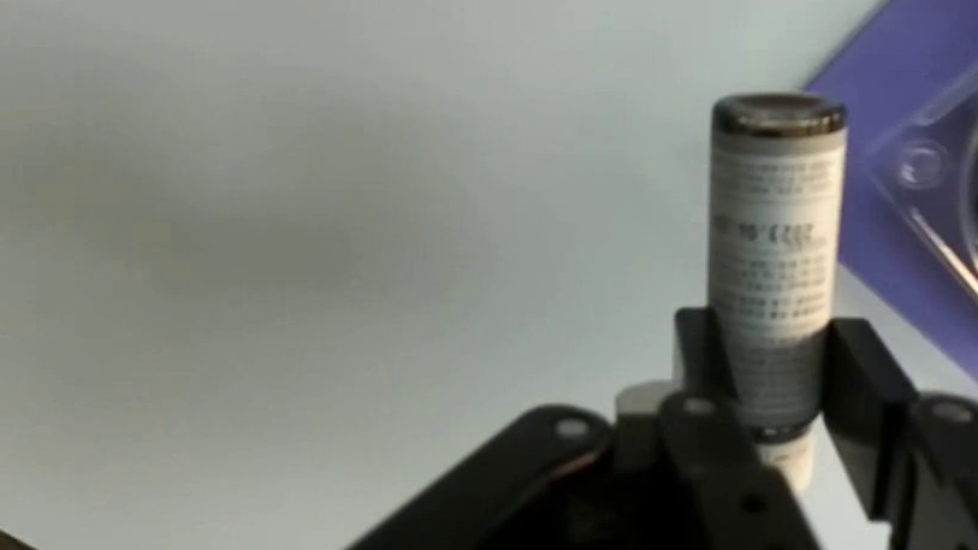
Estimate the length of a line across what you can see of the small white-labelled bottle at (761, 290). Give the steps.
True span ≈ 2.3 cm
Opposite edges: (707, 288), (833, 293)
Apparent span = √((833 - 707)² + (293 - 288)²) = 126 px
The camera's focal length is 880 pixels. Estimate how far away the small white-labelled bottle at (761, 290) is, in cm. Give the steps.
Depth = focal length · true span / apparent span = 880 · 2.3 / 126 = 16.1 cm
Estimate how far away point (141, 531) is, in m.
0.443
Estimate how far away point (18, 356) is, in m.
0.407
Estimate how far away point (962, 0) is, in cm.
28.1
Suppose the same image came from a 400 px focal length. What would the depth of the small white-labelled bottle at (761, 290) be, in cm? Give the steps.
Depth = focal length · true span / apparent span = 400 · 2.3 / 126 = 7.3 cm
